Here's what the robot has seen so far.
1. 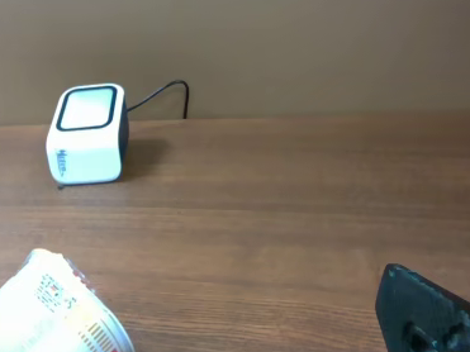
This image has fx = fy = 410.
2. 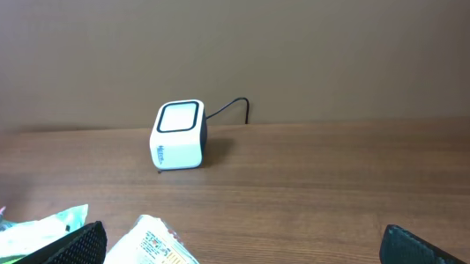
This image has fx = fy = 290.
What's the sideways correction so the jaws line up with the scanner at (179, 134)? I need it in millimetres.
left by 112

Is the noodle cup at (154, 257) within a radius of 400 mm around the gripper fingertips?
yes

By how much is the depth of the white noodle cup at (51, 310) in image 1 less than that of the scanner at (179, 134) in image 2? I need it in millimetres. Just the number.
258

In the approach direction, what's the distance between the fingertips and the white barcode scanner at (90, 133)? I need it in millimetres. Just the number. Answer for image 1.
370

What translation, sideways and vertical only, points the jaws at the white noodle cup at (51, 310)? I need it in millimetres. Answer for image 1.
left by 73, then down by 116

